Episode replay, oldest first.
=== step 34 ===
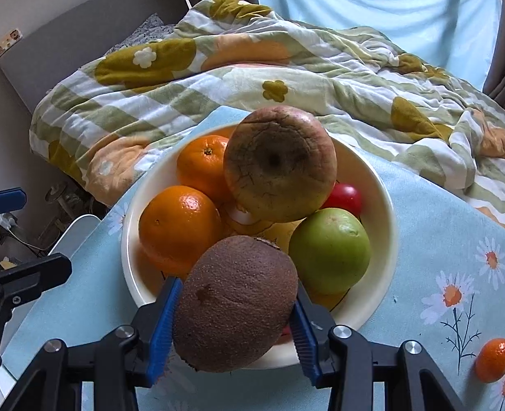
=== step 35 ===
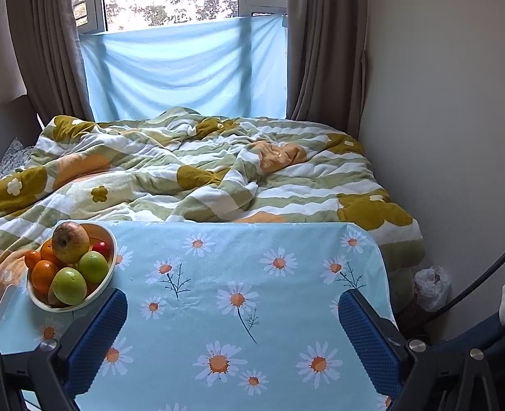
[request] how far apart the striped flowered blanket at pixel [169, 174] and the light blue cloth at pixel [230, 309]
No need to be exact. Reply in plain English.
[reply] Around 63 centimetres.
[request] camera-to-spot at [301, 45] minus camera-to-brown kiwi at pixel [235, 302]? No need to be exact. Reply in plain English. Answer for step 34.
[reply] 57 centimetres more distance.
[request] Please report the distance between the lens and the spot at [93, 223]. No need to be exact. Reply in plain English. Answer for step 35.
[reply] It's 42 centimetres away.
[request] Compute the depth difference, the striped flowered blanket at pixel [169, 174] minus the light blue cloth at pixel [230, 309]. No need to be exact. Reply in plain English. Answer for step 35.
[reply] Roughly 50 centimetres.
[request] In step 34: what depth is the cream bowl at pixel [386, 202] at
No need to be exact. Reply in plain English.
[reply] Looks like 17 centimetres.
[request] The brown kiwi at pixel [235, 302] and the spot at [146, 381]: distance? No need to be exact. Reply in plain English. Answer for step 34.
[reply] Around 4 centimetres, point to point.
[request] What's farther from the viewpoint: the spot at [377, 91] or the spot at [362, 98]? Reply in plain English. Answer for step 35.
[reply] Looks like the spot at [362, 98].
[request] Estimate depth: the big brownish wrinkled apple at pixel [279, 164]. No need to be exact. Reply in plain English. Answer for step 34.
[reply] About 14 centimetres from the camera.
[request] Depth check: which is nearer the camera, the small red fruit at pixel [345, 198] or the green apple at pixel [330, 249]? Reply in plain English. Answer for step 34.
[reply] Closer: the green apple
